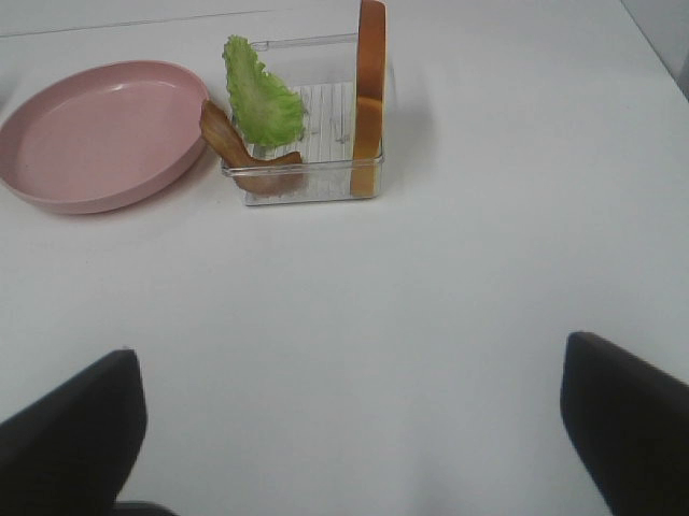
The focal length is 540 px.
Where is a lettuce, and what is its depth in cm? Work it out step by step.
Location: (266, 110)
Opposite edges: (252, 49), (276, 145)
Apparent span = √((276 - 252)² + (145 - 49)²) = 99 px
True span ≈ 10.0 cm
Distance = focal length × true span / apparent span = 540 × 10.0 / 99 = 54.5 cm
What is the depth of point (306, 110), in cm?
54.4
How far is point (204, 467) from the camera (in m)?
0.33
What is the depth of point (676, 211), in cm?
41.4
